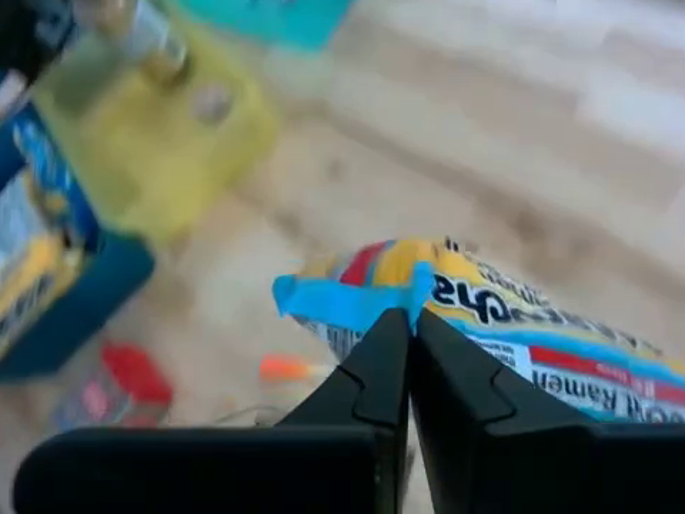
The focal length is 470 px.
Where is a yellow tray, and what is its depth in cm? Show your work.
Pixel: (156, 159)
Endpoints: (79, 180), (225, 56)
Size in pixels = sqrt((225 - 79)^2 + (180 - 56)^2) = 192 px
Physical size ≈ 20.7 cm
Depth = focal length * physical size / size in pixels = 470 * 20.7 / 192 = 50.7 cm
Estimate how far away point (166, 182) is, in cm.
42.0
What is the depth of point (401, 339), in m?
0.088
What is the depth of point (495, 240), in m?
0.357
